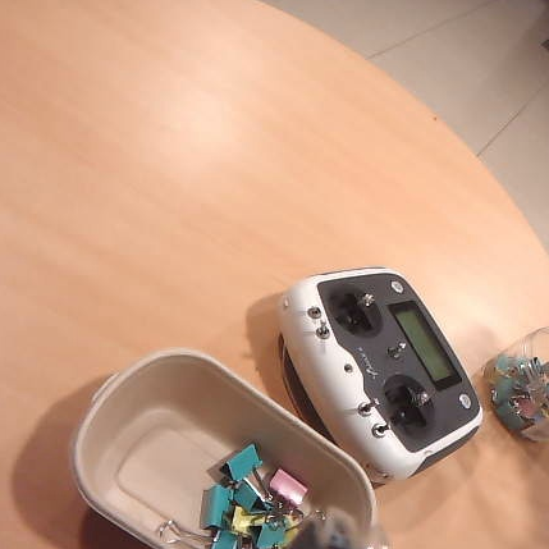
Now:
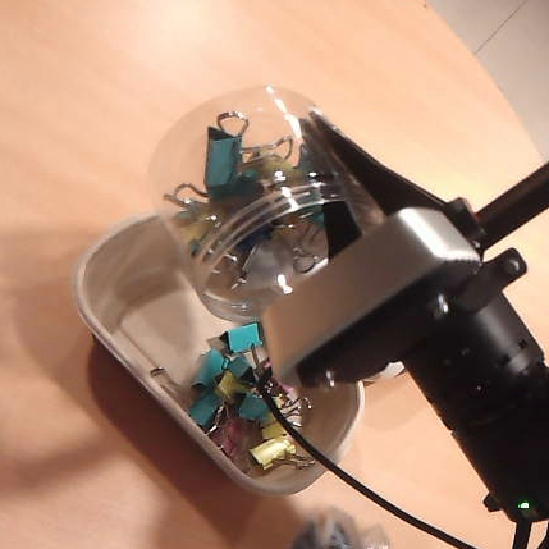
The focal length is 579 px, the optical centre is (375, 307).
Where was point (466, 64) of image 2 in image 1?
[474, 169]
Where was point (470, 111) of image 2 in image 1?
[478, 213]
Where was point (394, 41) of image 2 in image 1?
[406, 151]
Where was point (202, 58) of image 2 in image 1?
[230, 174]
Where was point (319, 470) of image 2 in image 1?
out of view
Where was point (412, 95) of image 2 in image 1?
[423, 200]
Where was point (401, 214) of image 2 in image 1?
moved
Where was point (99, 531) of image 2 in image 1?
out of view
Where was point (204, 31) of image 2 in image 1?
[232, 150]
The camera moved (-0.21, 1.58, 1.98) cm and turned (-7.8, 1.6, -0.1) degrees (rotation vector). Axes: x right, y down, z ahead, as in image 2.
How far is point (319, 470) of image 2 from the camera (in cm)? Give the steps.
In image 1: out of view, so can't triangulate
Depth by eye ~ 33.8 cm
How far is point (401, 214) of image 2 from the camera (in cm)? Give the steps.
In image 1: it moved, so can't triangulate
Depth by eye ~ 17.6 cm
